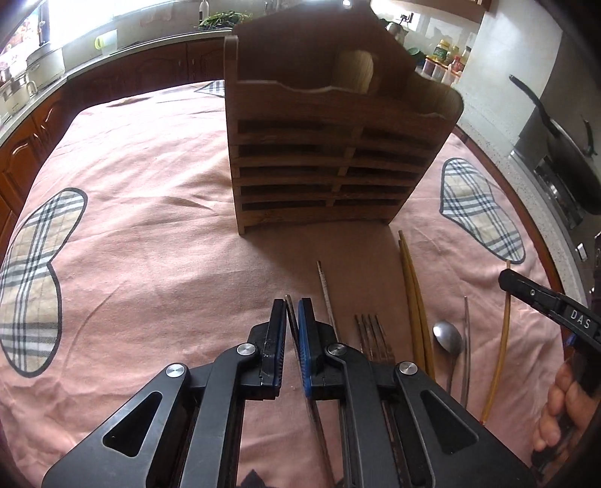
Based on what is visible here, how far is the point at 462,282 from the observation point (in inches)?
7.00

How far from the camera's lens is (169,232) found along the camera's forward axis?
0.164 metres

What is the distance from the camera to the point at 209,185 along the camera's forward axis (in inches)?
7.68

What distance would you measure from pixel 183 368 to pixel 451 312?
201 millimetres

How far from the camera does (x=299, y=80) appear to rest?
0.410 feet

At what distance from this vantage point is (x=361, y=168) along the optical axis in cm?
14.1

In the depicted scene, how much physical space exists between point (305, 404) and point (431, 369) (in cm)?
9.6

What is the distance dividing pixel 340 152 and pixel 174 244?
13.3cm

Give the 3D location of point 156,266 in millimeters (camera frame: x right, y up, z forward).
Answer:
(-95, -15, 148)

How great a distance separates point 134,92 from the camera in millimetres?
784

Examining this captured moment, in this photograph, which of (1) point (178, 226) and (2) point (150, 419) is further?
(1) point (178, 226)

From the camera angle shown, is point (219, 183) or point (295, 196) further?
point (219, 183)

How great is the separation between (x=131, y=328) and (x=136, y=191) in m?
0.129

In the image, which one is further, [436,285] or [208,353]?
[436,285]

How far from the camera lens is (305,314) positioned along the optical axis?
0.103m

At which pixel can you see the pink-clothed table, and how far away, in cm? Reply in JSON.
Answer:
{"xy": [150, 263], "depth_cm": 14.8}

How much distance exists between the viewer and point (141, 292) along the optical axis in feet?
0.442

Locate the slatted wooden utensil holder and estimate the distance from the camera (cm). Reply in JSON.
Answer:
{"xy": [331, 158], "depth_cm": 13.0}

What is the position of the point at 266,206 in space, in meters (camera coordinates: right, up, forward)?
(-0.016, 0.027, 0.157)
